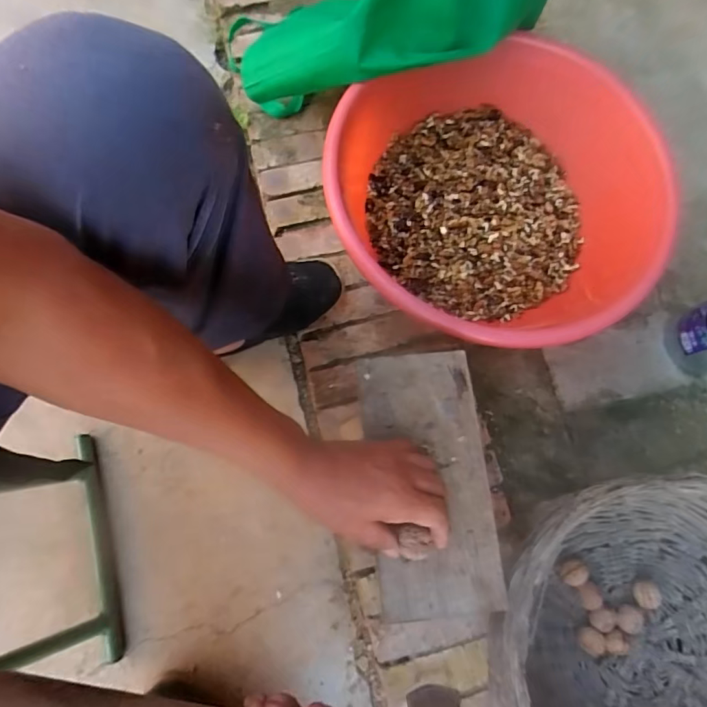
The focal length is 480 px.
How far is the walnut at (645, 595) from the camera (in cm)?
61.1
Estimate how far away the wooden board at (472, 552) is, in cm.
48.4
